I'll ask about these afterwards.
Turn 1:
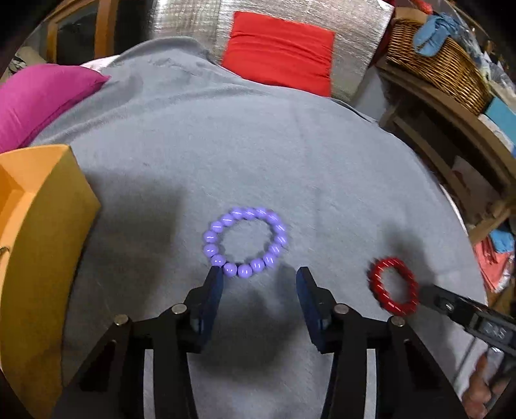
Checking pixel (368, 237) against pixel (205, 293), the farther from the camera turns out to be pixel (368, 237).
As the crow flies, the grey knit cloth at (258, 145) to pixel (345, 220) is 125mm.
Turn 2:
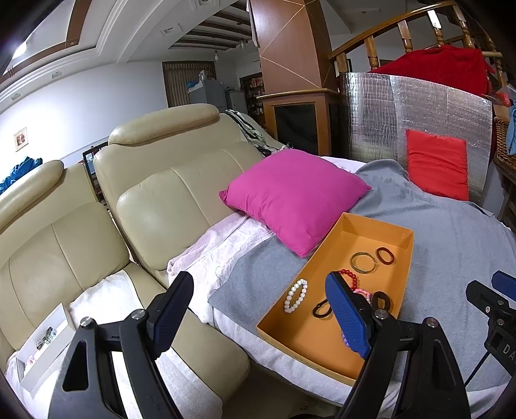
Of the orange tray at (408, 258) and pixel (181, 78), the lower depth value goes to the orange tray at (408, 258).
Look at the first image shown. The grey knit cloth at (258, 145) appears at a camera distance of 215mm.
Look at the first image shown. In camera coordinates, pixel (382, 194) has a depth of 218mm.
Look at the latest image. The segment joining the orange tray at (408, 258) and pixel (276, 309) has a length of 297mm.
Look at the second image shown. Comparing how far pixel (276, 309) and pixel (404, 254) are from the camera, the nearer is pixel (276, 309).
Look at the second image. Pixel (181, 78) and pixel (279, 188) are 4829mm apart.
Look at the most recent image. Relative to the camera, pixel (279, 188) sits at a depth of 544mm.
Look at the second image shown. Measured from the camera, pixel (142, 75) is 2796mm away.
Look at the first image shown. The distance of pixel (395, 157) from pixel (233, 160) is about 354mm.
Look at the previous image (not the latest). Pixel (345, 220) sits 170mm from the camera.
